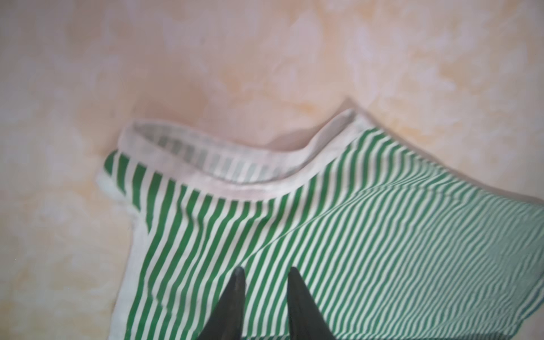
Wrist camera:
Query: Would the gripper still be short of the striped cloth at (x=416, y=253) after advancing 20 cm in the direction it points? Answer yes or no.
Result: No.
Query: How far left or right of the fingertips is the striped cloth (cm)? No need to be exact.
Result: 16 cm right.
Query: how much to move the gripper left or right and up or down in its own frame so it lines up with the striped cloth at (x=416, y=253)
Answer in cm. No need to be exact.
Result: 16 cm right and 7 cm down.
